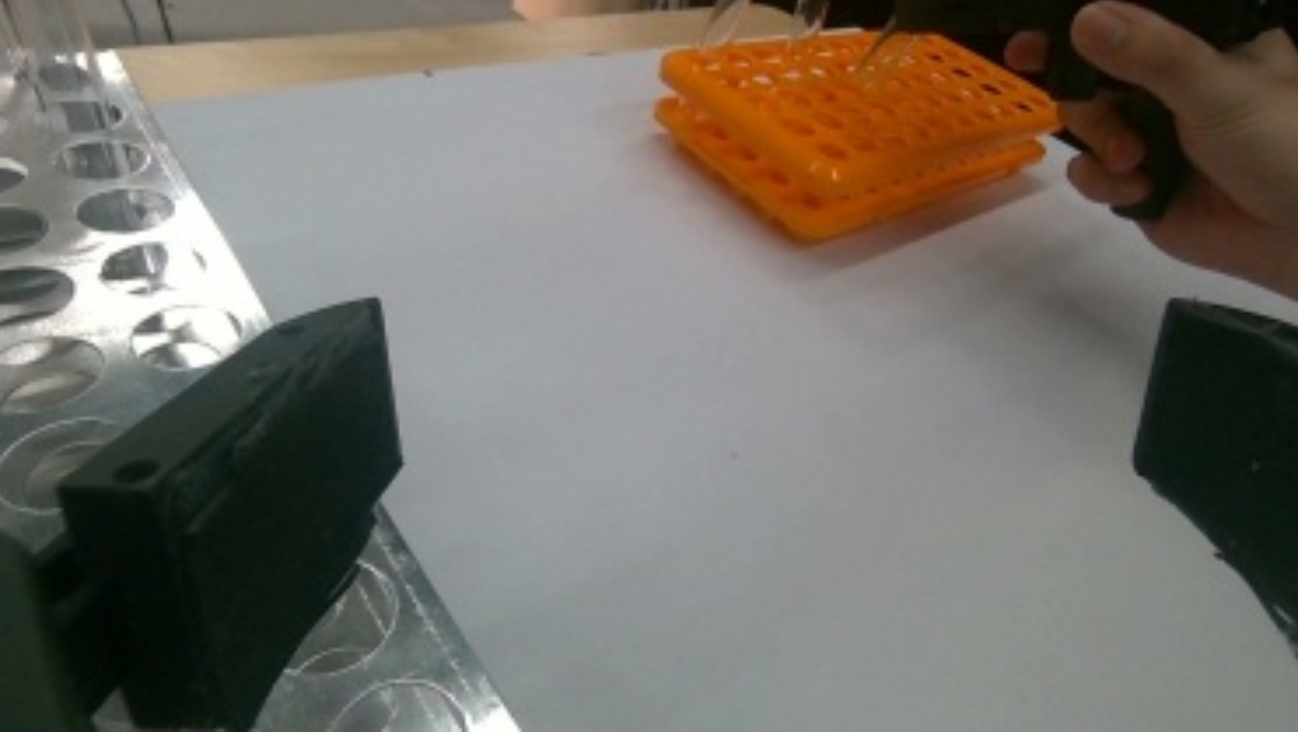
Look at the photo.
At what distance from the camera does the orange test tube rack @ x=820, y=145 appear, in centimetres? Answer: 35.1 cm
